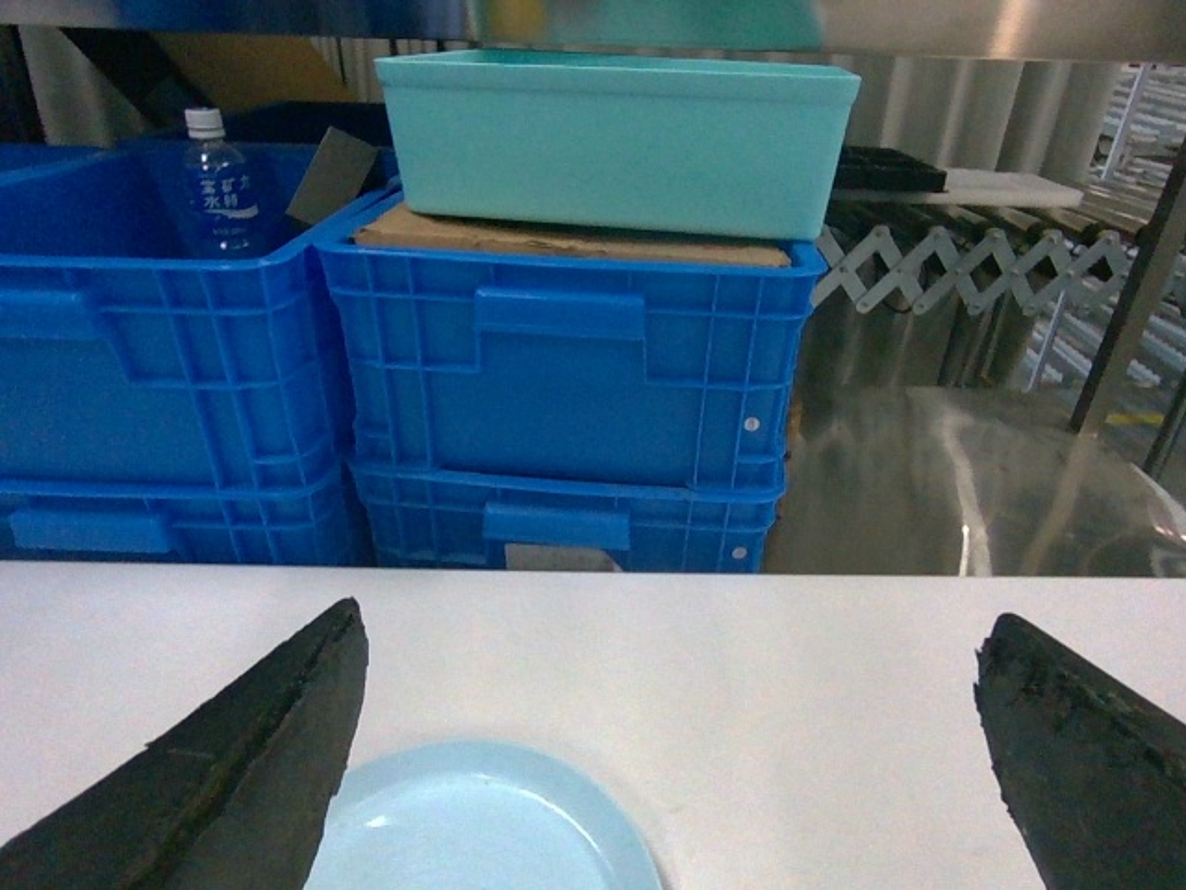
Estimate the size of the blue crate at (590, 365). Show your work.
Real size ≈ 28.9 cm
Opposite edges: (350, 364), (793, 366)
Size in pixels = √((793 - 350)² + (366 - 364)²) = 443 px
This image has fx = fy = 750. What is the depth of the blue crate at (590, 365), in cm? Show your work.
Depth = focal length · real size / size in pixels = 750 · 28.9 / 443 = 48.9 cm
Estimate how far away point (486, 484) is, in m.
0.520
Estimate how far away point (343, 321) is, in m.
0.476
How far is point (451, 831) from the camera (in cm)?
34.1
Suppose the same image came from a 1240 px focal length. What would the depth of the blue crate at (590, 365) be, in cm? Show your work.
Depth = focal length · real size / size in pixels = 1240 · 28.9 / 443 = 80.9 cm
